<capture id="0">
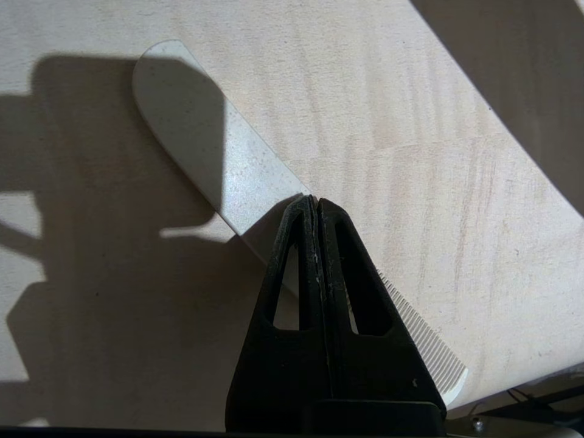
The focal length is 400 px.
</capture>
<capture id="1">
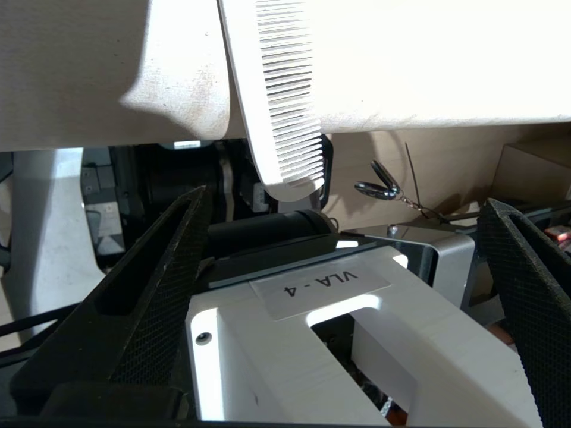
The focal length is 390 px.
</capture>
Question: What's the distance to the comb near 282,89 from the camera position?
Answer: 11.9 centimeters

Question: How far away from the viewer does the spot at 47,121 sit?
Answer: 10.3 centimeters

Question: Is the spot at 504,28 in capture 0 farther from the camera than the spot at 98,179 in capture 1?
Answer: No

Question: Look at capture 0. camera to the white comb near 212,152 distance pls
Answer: 11.5 centimeters

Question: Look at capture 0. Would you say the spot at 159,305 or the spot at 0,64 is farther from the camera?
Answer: The spot at 159,305

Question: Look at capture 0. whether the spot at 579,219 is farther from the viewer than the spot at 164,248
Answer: Yes

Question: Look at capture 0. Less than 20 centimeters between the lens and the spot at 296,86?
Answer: Yes

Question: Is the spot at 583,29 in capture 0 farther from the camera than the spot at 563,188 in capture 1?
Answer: No

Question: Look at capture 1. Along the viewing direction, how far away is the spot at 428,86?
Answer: 14.7 centimeters

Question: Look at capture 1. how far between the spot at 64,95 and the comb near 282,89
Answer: 5.8 centimeters

